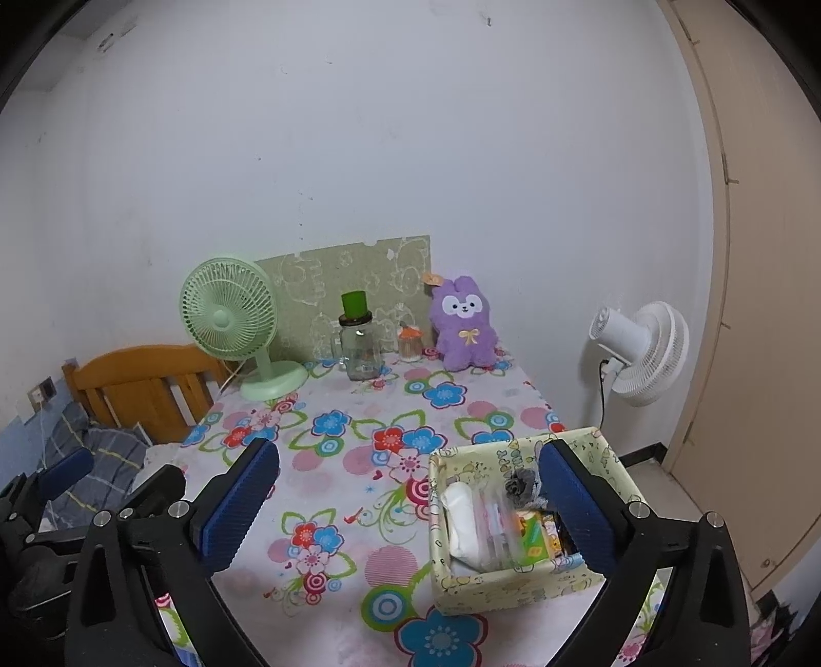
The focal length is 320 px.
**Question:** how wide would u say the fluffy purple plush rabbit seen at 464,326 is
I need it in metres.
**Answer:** 0.13 metres

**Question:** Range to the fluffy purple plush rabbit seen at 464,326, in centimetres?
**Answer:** 67 centimetres

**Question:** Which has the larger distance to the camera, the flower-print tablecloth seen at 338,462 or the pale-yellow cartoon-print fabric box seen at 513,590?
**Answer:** the flower-print tablecloth

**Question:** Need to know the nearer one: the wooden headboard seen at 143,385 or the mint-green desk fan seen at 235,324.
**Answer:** the mint-green desk fan

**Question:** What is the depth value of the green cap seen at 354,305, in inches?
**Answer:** 25 inches

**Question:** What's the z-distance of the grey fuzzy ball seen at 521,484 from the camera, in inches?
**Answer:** 10 inches

